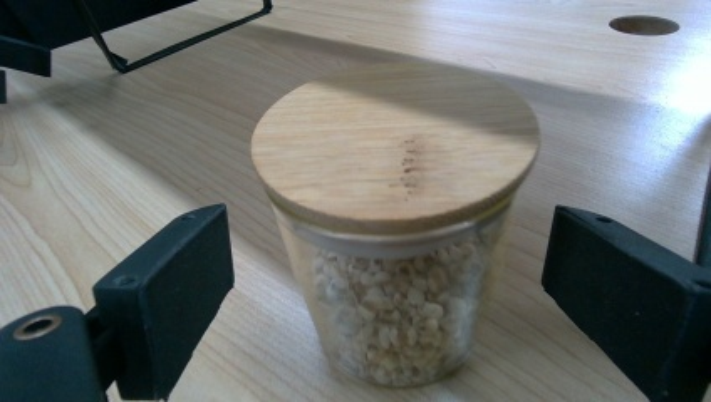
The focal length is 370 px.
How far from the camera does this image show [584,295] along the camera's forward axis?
0.272 ft

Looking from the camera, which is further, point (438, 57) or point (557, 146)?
point (438, 57)

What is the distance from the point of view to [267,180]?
0.248 feet

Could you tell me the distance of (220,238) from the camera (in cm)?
9.0

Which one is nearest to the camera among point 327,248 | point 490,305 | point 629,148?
point 327,248

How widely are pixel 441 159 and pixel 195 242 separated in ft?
0.18

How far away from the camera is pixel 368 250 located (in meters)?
0.07

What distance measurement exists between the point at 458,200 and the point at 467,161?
11 millimetres

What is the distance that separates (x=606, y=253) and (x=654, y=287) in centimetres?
1.2

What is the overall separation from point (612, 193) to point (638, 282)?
0.13 meters

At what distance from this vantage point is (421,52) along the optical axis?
12.46 inches

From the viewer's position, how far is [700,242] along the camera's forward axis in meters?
0.15

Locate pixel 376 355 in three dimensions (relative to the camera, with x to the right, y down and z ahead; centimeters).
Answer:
(0.7, 4.5, 10.7)

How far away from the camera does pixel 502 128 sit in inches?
3.17

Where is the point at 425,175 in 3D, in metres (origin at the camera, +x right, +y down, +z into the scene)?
(0.014, -0.005, 0.072)

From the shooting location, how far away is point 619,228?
0.08 m
